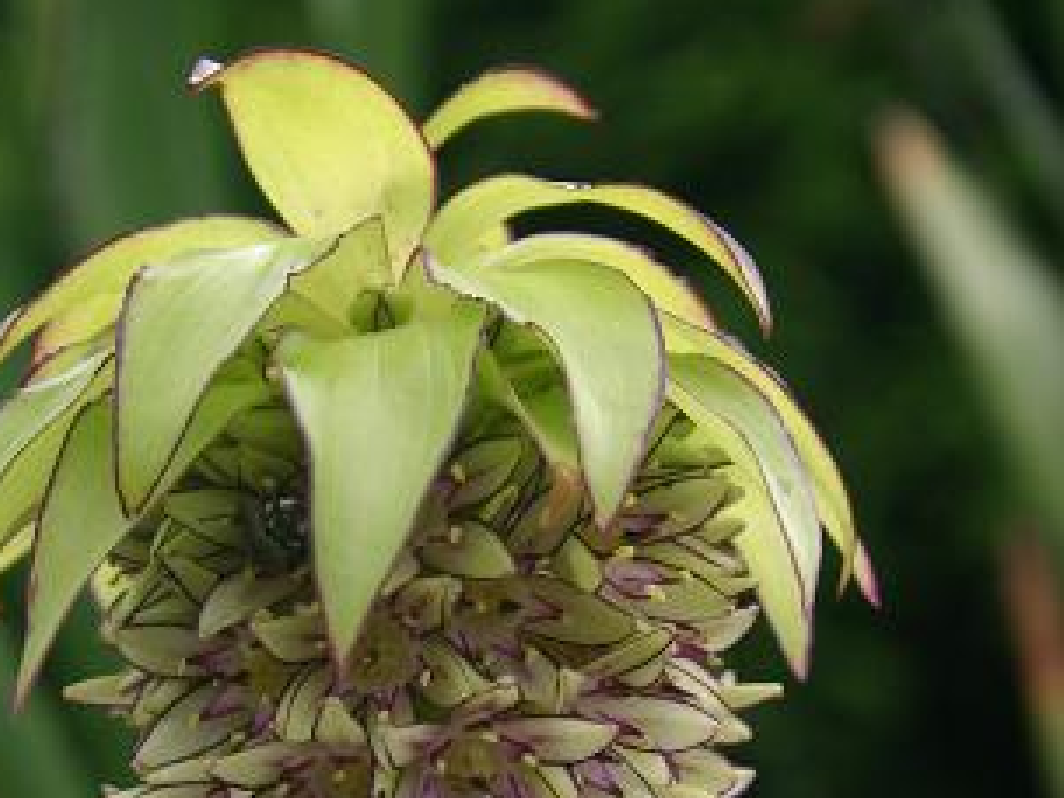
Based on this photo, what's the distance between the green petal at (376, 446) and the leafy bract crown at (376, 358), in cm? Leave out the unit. 1.8
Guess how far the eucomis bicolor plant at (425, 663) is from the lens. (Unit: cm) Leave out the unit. 48.0
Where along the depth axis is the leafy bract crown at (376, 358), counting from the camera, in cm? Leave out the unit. 44.7
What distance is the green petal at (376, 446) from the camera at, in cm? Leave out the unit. 43.3
